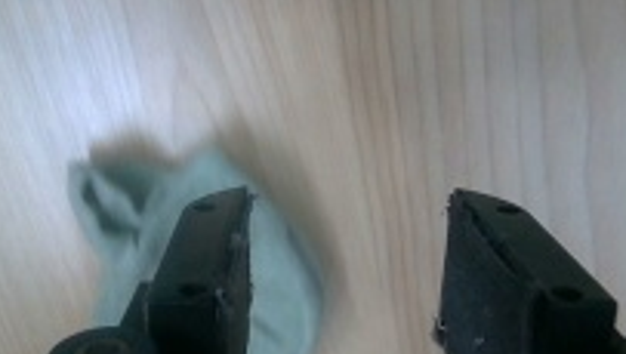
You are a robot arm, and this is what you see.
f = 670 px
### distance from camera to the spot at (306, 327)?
Around 20.8cm.

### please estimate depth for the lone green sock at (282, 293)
Roughly 20.5cm from the viewpoint.

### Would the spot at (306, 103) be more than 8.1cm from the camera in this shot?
Yes

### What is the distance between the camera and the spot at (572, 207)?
About 20.9cm from the camera.

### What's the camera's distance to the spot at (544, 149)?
Roughly 20.4cm.

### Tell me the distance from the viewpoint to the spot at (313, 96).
It's 19.5cm away.

